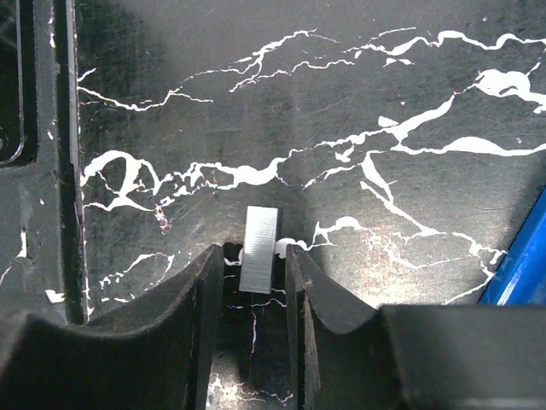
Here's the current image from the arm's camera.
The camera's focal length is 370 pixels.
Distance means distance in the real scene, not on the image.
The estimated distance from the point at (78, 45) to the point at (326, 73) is 11.6 cm.
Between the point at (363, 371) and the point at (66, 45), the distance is 19.3 cm.
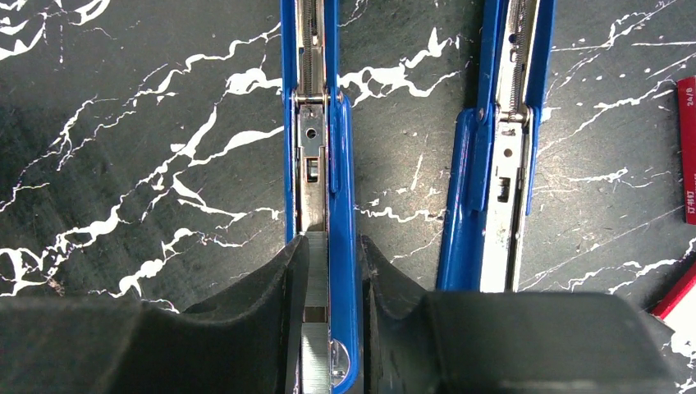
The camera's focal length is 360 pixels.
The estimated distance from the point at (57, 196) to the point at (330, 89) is 16.1 cm.
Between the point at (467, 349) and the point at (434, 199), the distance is 15.0 cm.
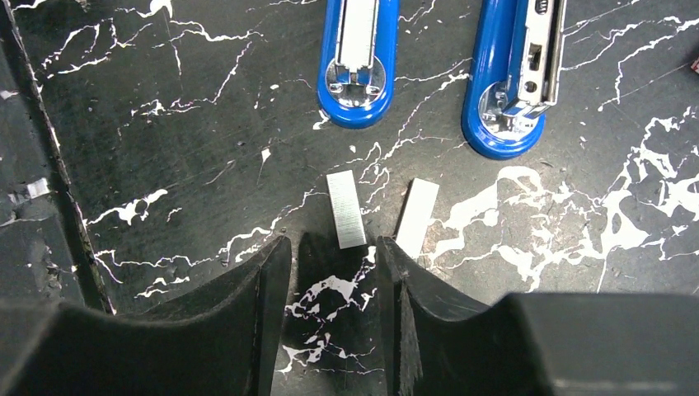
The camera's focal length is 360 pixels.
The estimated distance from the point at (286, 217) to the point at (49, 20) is 16.3 cm.
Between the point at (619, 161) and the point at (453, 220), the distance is 8.6 cm.
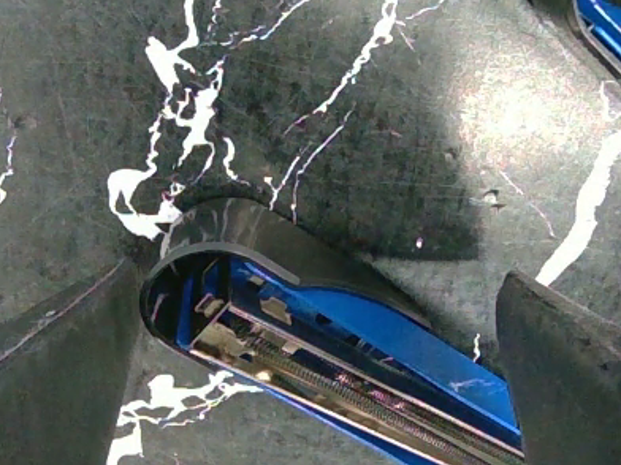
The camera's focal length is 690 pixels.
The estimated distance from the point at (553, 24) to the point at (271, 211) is 6.5 cm.
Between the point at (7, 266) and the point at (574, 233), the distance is 12.8 cm.
